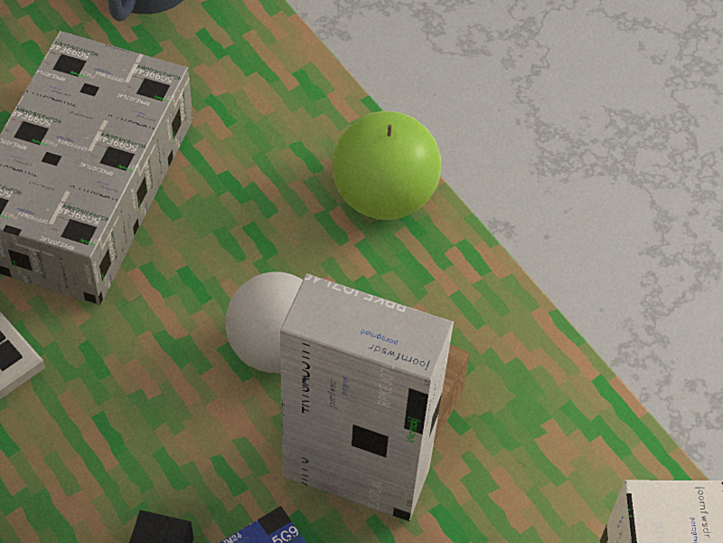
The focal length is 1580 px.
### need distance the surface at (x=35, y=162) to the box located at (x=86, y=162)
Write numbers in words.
three centimetres

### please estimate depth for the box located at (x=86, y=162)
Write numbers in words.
one hundred seven centimetres

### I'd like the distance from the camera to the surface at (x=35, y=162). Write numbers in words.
one hundred seven centimetres

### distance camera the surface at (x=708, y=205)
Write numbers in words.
two hundred ten centimetres

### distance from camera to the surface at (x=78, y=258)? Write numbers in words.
one hundred four centimetres

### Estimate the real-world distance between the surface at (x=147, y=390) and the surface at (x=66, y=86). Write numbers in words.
twenty-three centimetres

